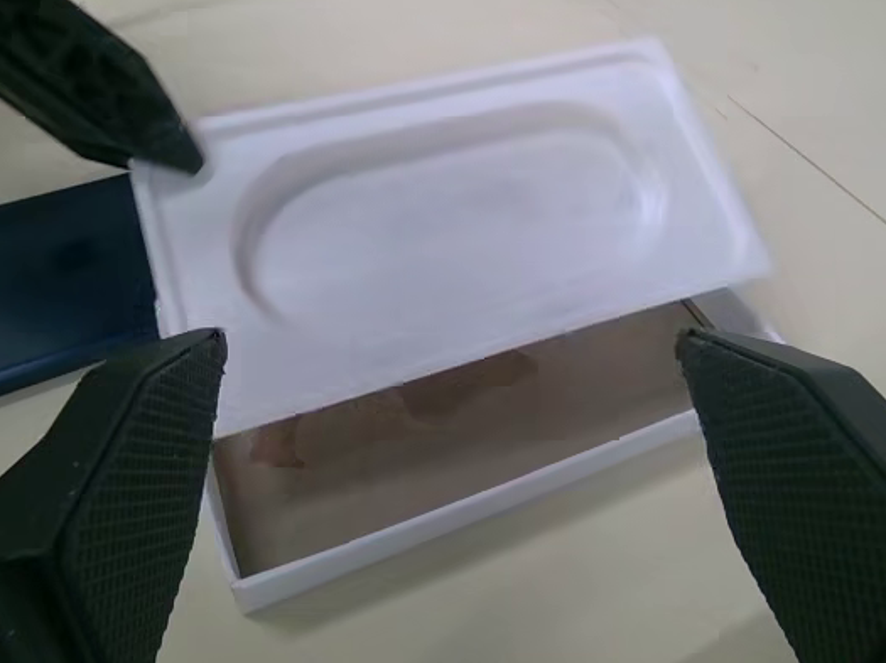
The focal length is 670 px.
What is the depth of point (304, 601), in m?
0.15
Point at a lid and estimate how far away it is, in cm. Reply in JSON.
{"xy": [378, 238], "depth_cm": 17.5}
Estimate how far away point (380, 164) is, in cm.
18.0
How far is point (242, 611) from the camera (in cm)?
15.3
